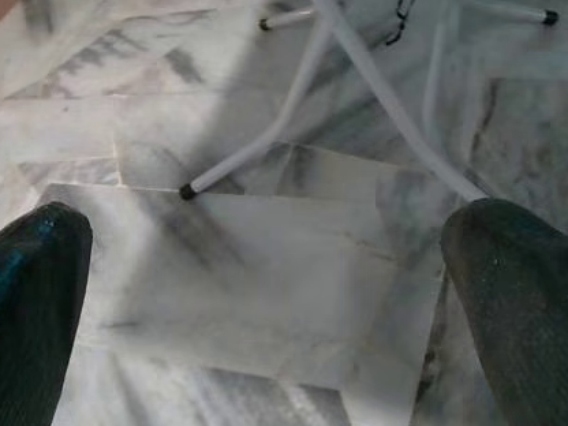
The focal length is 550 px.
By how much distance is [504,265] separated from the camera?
0.277ft

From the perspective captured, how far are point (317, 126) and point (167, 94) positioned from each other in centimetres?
36.2

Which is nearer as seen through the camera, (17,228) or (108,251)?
(17,228)

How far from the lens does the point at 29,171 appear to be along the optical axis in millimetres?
1140

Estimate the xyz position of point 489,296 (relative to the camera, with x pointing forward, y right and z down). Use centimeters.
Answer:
(8.9, 3.2, 1.3)

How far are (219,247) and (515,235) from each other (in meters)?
0.87

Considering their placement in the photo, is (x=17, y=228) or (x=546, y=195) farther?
(x=546, y=195)

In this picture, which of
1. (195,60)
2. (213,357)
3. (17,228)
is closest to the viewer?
(17,228)

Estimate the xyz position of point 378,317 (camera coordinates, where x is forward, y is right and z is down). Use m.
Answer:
(0.832, 0.139, 0.154)

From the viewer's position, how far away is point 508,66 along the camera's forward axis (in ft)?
3.51

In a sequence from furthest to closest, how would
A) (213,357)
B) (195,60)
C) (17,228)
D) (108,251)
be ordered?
(195,60), (108,251), (213,357), (17,228)

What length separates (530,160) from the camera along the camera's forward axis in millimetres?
942

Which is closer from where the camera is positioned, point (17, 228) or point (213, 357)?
point (17, 228)

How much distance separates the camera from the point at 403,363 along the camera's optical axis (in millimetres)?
790

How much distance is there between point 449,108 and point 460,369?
484mm

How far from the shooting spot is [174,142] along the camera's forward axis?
1.11 m

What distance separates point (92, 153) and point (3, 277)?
1136 mm

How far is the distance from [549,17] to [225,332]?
87.5cm

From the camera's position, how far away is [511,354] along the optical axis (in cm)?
8.3

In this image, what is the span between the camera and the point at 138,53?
1.31 metres

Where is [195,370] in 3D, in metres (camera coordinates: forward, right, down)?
(0.826, -0.133, 0.236)

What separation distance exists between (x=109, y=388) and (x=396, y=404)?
422 mm

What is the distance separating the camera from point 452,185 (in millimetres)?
841
